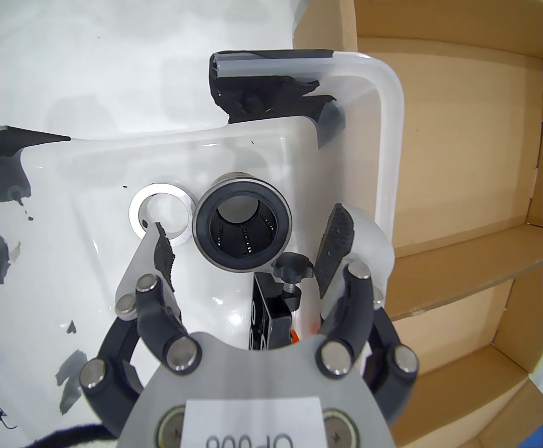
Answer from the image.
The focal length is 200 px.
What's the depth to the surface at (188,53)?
139 mm.
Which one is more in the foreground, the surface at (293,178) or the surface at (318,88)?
The surface at (318,88).
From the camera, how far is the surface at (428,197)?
198 mm.
